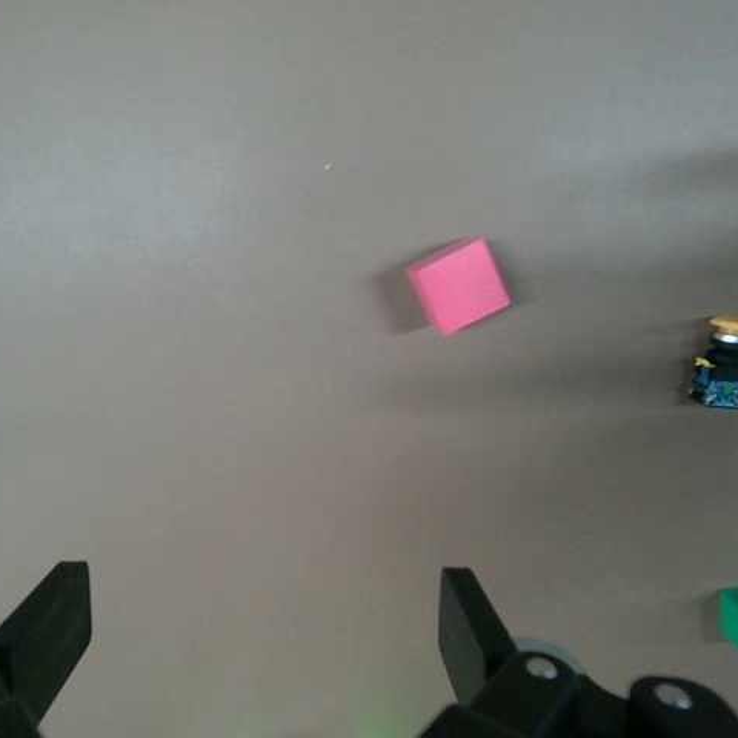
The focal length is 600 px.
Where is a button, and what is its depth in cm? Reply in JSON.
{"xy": [724, 366], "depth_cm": 52.4}
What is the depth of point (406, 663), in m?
0.638
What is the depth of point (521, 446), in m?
0.576
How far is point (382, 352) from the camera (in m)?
0.561
